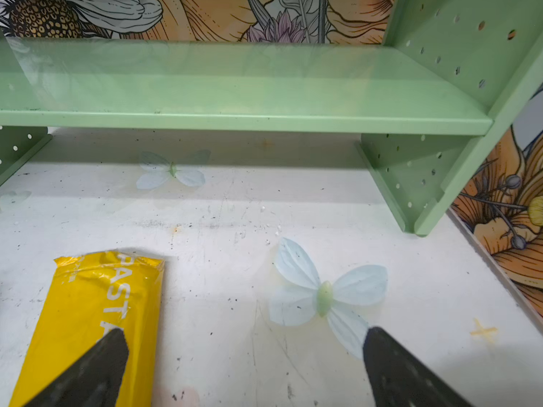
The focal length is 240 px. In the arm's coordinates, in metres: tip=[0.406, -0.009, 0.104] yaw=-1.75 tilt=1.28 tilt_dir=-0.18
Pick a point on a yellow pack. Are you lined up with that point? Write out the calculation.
Yellow pack: pixel (104, 294)
Going straight down, the gripper lands at: (242, 399)
Gap right in the image ≈ -0.101 m
Gap up in the image ≈ 0.052 m
Image right, in the arm's axes = (cos(yaw), sin(yaw)) = (cos(-1.75), sin(-1.75)) = (-0.178, -0.984)
Image up, in the arm's axes = (-sin(yaw), cos(yaw)) = (0.984, -0.178)
Move = gap right * image right + gap up * image up = -0.101 * (-0.178, -0.984) + 0.052 * (0.984, -0.178) = (0.069, 0.090) m
Goal = tip + move = (0.406, -0.009) + (0.069, 0.090) = (0.475, 0.081) m
Length of the move = sqrt(0.069^2 + 0.090^2) = 0.113 m
Lined up (within 0.02 m)? 0.113 >= 0.02, so no
